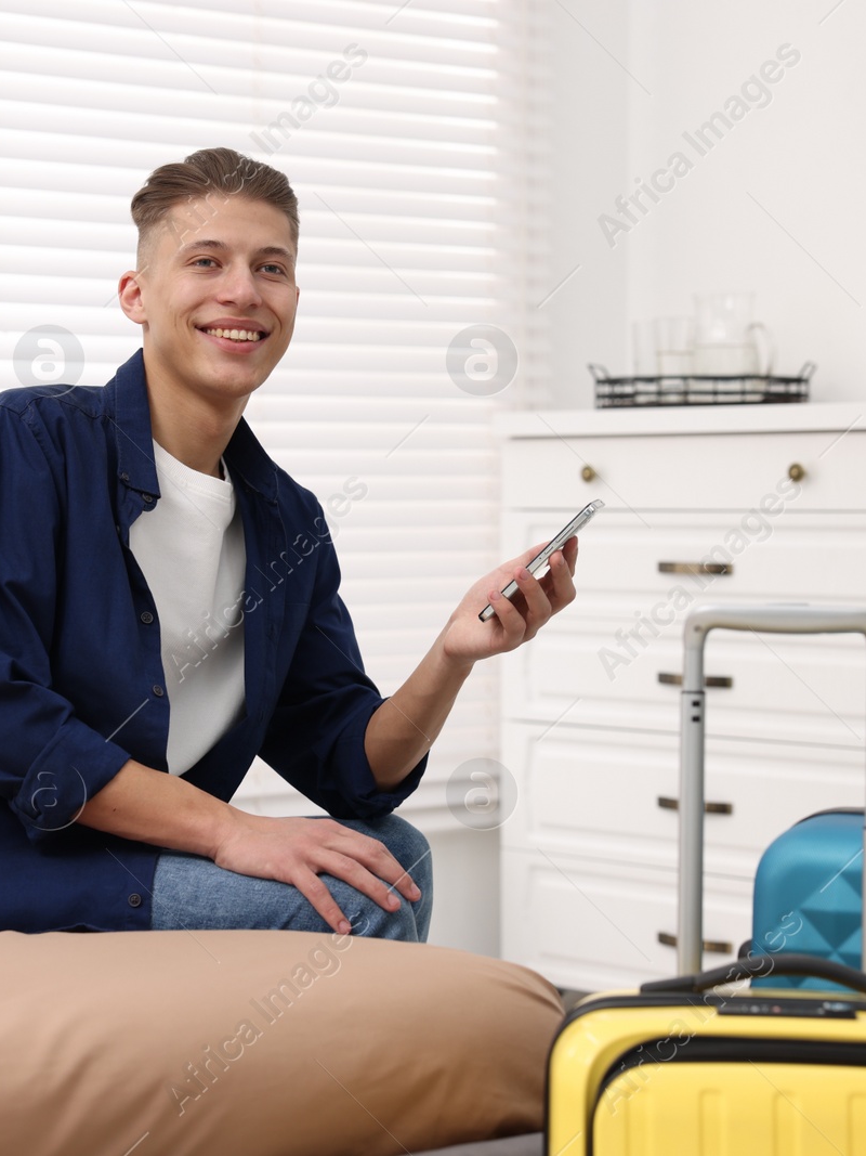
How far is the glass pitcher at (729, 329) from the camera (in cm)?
323.8
